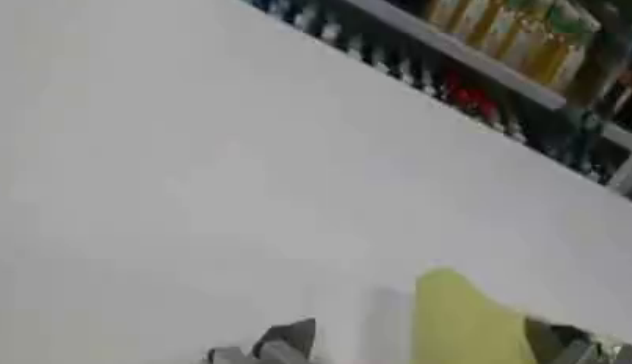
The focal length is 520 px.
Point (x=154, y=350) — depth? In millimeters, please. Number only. 213
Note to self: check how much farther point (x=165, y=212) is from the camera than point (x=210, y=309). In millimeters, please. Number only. 40
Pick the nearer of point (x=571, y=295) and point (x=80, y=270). point (x=80, y=270)
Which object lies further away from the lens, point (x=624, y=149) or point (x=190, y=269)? point (x=624, y=149)
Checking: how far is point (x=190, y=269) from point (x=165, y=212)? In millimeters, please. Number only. 40
